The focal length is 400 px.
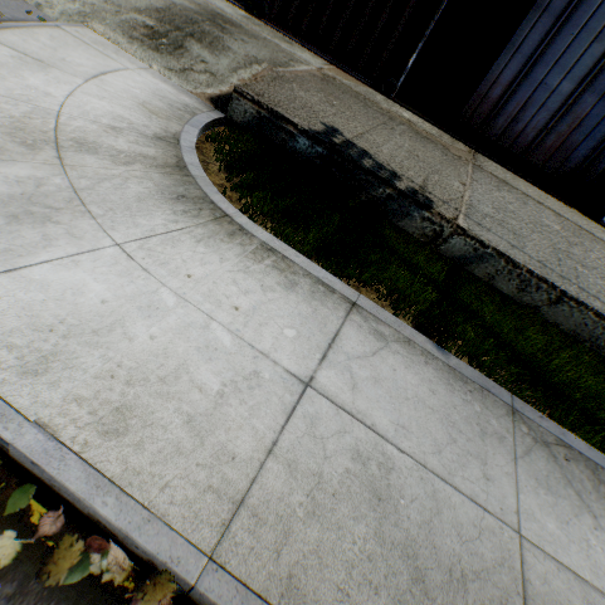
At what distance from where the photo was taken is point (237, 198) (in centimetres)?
502

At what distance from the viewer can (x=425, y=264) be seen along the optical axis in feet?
17.4

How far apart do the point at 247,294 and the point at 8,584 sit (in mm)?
2330

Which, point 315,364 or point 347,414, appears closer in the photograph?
point 347,414

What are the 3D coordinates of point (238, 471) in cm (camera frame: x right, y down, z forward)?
(-39, 100, 248)

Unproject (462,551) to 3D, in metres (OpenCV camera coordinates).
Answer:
(1.05, 1.63, 2.76)

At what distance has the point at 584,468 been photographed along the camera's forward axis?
392 cm

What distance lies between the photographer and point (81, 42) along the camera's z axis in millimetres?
5933

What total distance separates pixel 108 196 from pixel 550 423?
4.89 m

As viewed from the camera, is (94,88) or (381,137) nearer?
(94,88)

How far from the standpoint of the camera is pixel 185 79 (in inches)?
256

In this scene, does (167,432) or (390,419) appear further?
(390,419)

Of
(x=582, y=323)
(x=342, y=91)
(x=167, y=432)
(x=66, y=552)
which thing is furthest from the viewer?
(x=342, y=91)

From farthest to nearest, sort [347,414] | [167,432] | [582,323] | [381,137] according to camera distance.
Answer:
[381,137] > [582,323] > [347,414] > [167,432]

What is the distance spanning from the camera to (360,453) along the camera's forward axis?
295cm

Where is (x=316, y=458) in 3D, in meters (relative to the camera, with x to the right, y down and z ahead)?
(0.09, 1.03, 2.76)

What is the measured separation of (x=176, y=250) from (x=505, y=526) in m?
3.39

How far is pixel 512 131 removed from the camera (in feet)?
33.5

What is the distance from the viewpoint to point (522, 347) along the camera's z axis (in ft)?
16.6

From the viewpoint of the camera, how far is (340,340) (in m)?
3.70

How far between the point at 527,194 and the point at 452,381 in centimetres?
728

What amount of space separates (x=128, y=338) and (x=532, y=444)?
144 inches

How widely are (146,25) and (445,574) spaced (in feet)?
29.5
